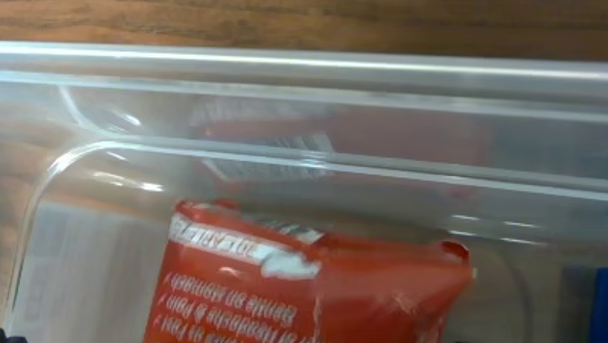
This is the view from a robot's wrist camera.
- What is the depth value of pixel [67, 23]?
- 172mm.
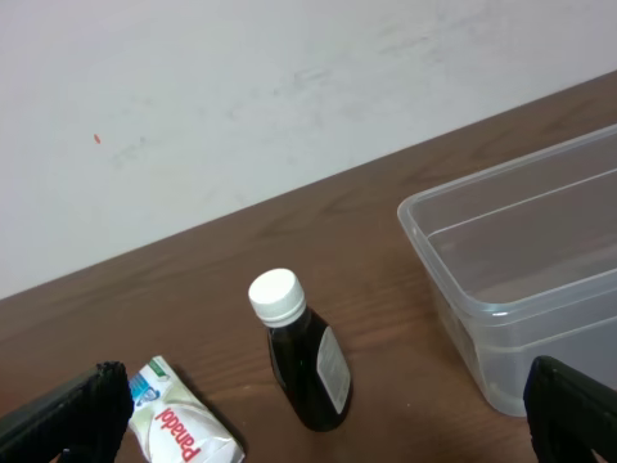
- What is the depth value of pixel [32, 129]?
- 543mm.
